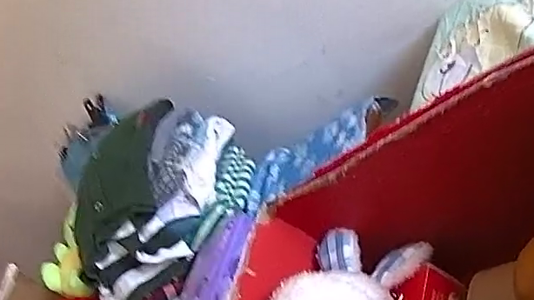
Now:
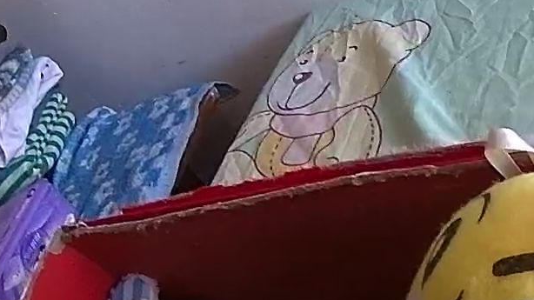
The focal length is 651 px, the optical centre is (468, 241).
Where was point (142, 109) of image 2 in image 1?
[314, 138]
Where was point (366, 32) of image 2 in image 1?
[492, 16]
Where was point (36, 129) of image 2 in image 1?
[222, 178]
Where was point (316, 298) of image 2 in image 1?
[486, 203]
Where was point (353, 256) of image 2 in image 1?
[504, 151]
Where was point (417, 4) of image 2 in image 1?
out of view
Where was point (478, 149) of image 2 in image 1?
out of view
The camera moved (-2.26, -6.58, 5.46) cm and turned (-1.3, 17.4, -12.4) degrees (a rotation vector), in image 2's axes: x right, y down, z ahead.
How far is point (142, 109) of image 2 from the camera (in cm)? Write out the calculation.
Same point in image 1: (314, 138)
Lens distortion: too large to triangulate
Depth ≈ 67.2 cm
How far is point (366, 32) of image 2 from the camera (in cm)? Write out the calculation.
Same point in image 1: (492, 16)
Lens distortion: too large to triangulate
Depth ≈ 56.3 cm
